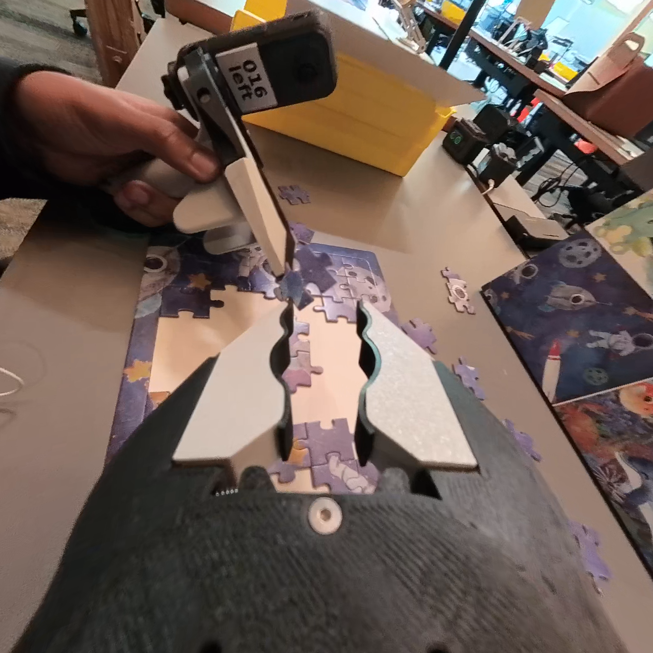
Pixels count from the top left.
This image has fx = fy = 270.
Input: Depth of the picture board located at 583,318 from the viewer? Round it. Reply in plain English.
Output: Around 27cm.
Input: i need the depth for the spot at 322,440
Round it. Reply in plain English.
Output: Roughly 18cm.
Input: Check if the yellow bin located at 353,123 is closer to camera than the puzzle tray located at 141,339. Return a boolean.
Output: false
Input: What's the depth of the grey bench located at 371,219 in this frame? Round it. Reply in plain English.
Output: Depth: 35cm.
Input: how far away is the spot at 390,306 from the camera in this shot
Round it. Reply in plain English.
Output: About 28cm.
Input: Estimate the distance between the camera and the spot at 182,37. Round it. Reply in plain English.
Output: About 44cm from the camera.
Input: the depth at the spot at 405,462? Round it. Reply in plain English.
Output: Estimated at 7cm.
